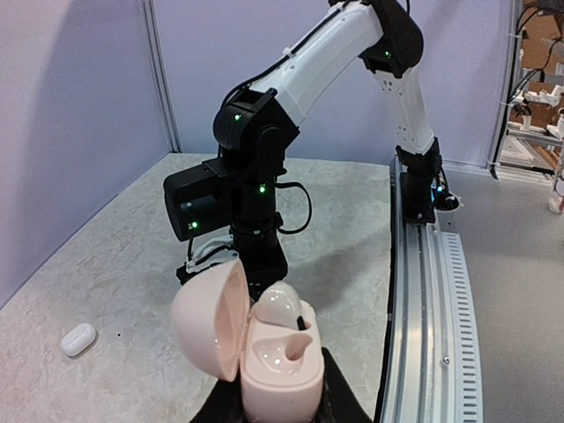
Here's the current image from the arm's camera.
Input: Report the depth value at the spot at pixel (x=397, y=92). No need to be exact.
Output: Estimated at 41 cm.
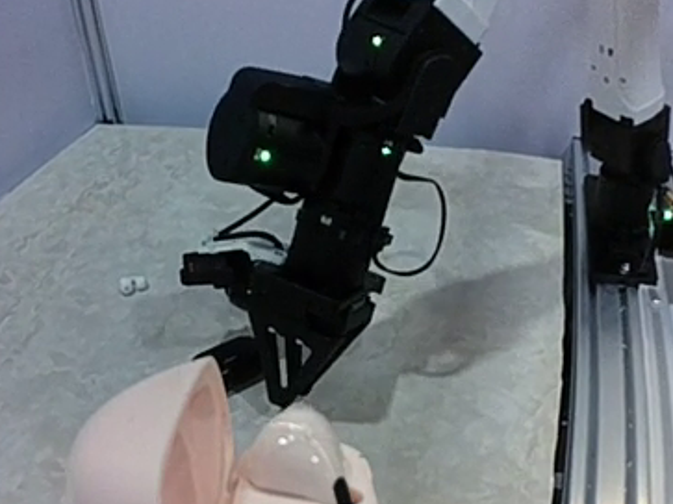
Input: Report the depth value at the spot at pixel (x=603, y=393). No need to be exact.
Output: Estimated at 46 cm.
